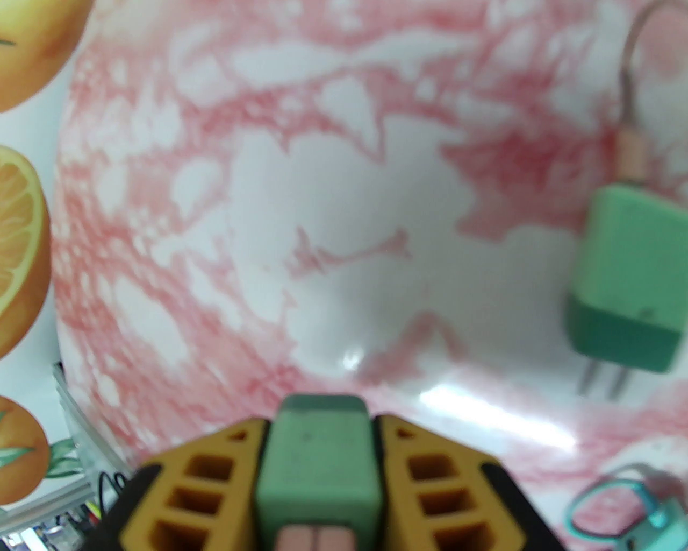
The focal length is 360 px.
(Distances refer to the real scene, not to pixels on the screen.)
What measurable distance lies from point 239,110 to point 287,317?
0.093 meters

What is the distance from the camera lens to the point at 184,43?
15.9cm

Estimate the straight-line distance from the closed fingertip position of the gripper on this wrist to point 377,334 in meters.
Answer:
0.049

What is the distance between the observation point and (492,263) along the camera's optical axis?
0.105m

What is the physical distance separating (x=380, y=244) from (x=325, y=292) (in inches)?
1.16

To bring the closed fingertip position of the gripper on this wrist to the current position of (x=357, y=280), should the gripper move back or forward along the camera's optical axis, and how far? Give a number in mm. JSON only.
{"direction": "forward", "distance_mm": 40}

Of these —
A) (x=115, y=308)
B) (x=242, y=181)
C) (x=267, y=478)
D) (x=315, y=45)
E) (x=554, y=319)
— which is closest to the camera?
(x=267, y=478)

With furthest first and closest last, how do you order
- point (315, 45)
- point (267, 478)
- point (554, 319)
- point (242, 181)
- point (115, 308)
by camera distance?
point (115, 308), point (242, 181), point (315, 45), point (554, 319), point (267, 478)

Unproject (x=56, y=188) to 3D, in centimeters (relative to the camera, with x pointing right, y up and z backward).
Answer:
(-26.5, 7.3, -27.5)

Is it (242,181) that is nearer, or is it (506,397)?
(506,397)

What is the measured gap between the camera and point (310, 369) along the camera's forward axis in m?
0.147

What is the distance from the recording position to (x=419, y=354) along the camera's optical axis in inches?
4.81

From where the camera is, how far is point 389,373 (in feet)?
0.424

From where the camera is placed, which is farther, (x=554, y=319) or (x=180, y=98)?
(x=180, y=98)

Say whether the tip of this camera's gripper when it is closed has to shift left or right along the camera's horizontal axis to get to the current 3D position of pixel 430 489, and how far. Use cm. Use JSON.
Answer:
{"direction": "right", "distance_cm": 1.8}

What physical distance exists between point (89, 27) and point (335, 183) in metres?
0.324

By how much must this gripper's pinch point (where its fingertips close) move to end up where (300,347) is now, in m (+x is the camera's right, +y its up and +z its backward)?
(-0.012, 0.013, -0.058)

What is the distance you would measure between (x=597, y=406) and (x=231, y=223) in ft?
0.554

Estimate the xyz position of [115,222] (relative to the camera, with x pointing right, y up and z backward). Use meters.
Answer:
(-0.139, 0.027, -0.210)

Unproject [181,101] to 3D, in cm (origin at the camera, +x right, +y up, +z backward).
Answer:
(-7.4, 8.5, -16.4)

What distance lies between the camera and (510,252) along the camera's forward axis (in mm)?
102

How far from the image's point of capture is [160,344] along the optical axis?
0.202 meters

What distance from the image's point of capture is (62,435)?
0.410 m

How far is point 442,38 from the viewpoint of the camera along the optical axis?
0.100m

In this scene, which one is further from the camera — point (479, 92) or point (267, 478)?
point (479, 92)

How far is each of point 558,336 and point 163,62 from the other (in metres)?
0.233

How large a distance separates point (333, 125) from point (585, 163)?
9.0 cm
